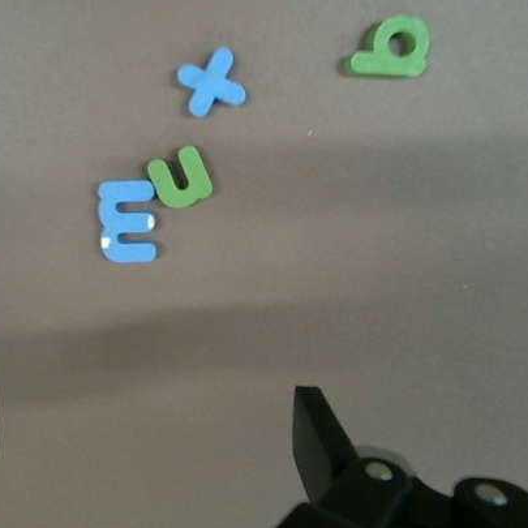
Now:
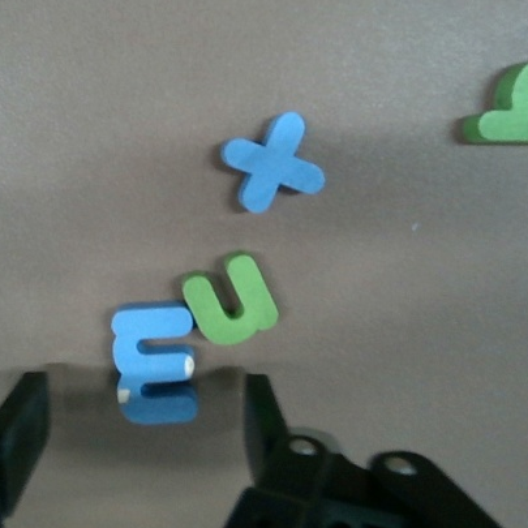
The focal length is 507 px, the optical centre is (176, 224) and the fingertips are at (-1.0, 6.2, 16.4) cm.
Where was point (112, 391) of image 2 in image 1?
[97, 238]
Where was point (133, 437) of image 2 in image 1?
[111, 273]
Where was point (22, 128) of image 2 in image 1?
[41, 53]
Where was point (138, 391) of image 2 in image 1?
[116, 239]
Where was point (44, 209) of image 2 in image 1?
[54, 111]
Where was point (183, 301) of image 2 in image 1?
[148, 177]
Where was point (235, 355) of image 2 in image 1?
[183, 215]
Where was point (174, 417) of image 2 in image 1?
[140, 258]
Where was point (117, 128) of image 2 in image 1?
[106, 55]
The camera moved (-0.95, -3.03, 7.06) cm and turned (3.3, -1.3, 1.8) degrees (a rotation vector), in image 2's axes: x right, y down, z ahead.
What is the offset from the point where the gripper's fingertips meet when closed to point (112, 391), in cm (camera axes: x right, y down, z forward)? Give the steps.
Match in image 1: (97, 238)
Lens distortion: small
Without the rotation = (97, 238) rotated by (-3.3, 1.3, -1.8) degrees = (109, 270)
Shift in y = 270 - 391 = -121 px
Pixels from centre = 270 - 224 = 46 px
Depth = (focal length * move down - pixels from centre * move ahead) / shift = (507 * (-3.03) - 46 * 7.06) / (-121) = (-1536.21 - 324.76) / (-121) = -1860.97 / (-121) = 15.4 cm
Right of the camera = (x - centre x) * depth / focal length = (112 - 176) * 15.4 / 507 = -1.9 cm
Down from the camera = (y - centre y) * depth / focal length = (391 - 224) * 15.4 / 507 = 5.1 cm
Offset = (right, down, depth) - fingertips = (-1.9, 5.1, 15.4) - (-1.0, 6.2, 16.4) = (-0.9, -1.1, -1.0) cm
If I closed now, would that point be between the fingertips? maybe
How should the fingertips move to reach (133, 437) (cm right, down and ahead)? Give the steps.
Match in image 1: (111, 273)
Lens distortion: small
Without the rotation = (111, 273) rotated by (-3.3, 1.3, -1.8) degrees = (124, 304)
Shift in y = 304 - 437 = -133 px
Pixels from centre = 304 - 224 = 80 px
Depth = (focal length * move down - pixels from centre * move ahead) / shift = (507 * (-3.03) - 80 * 7.06) / (-133) = (-1536.21 - 564.8) / (-133) = -2101.01 / (-133) = 15.8 cm
Right of the camera = (x - centre x) * depth / focal length = (133 - 176) * 15.8 / 507 = -1.3 cm
Down from the camera = (y - centre y) * depth / focal length = (437 - 224) * 15.8 / 507 = 6.6 cm
Offset = (right, down, depth) - fingertips = (-1.3, 6.6, 15.8) - (-1.0, 6.2, 16.4) = (-0.3, 0.4, -0.6) cm
If I closed now, would that point be between the fingertips? yes
